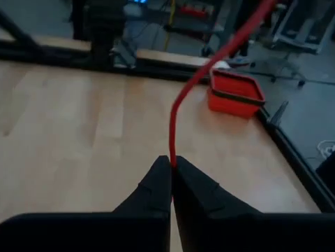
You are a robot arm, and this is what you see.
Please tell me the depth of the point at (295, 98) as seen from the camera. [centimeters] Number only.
248.7

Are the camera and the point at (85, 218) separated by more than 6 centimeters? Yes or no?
no

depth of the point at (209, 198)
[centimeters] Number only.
6.5

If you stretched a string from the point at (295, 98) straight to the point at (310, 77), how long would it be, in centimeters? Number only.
81.3

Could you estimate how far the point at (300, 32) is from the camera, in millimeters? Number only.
2515

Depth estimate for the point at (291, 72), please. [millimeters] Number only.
3010

